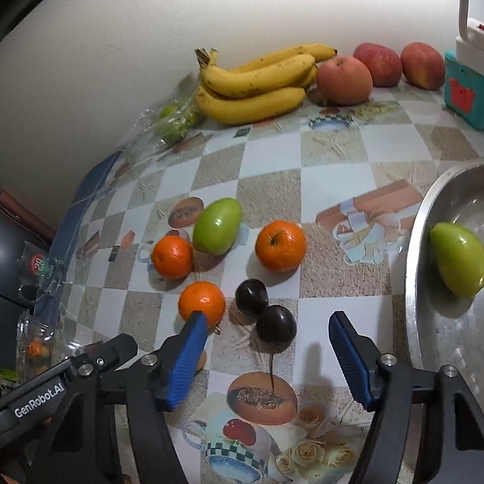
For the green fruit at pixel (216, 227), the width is three centimetres.
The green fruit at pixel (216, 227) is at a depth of eighteen centimetres.
